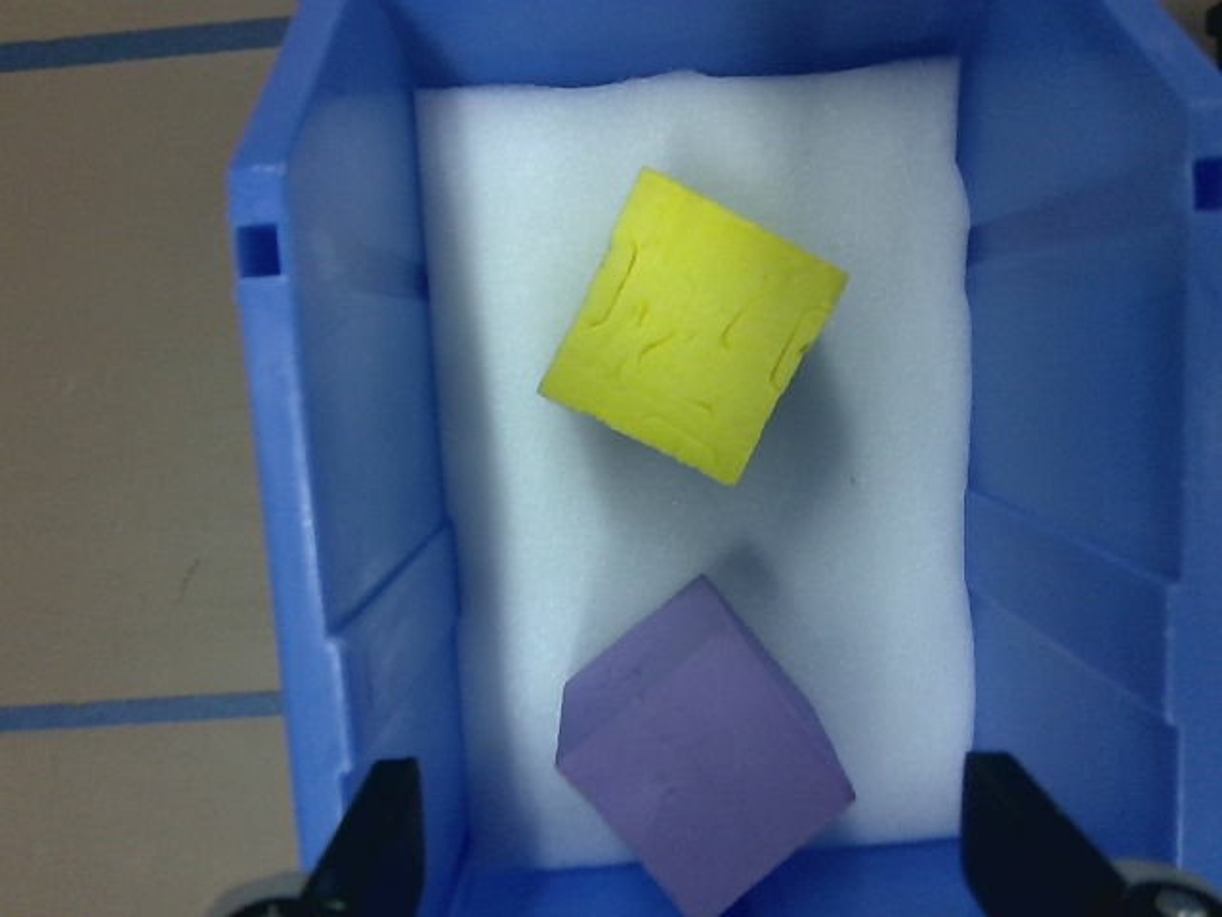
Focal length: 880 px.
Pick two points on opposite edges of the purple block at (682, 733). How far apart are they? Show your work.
True span ≈ 8.1 cm
Opposite edges: (611, 648), (785, 858)
Apparent span = √((785 - 611)² + (858 - 648)²) = 273 px
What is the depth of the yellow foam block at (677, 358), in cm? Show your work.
True span ≈ 6.1 cm
Opposite edges: (638, 438), (747, 219)
Apparent span = √((747 - 638)² + (438 - 219)²) = 245 px
Distance = focal length · true span / apparent span = 880 · 6.1 / 245 = 21.9 cm
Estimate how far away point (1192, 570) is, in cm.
18.4
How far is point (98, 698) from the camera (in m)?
0.34
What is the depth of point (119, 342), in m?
0.32
